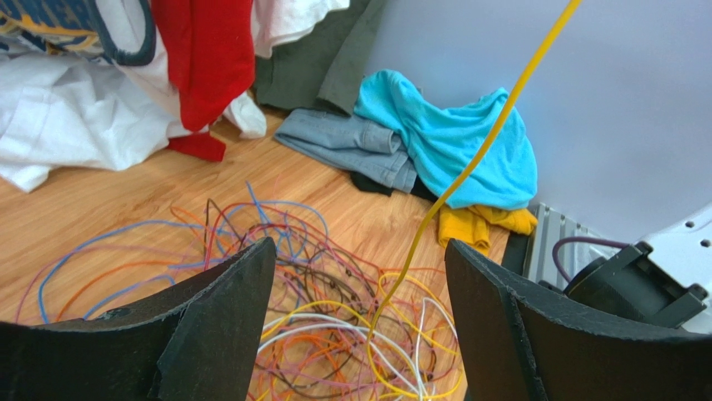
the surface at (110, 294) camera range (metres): 0.300
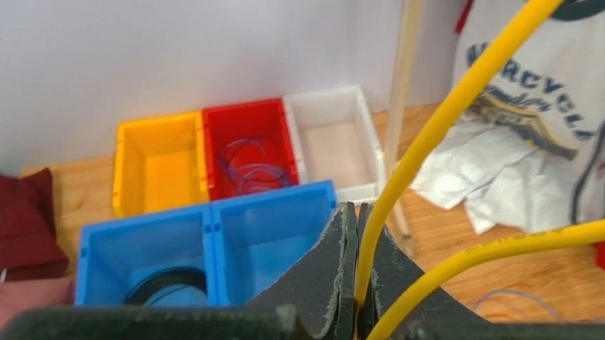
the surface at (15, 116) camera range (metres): 0.732
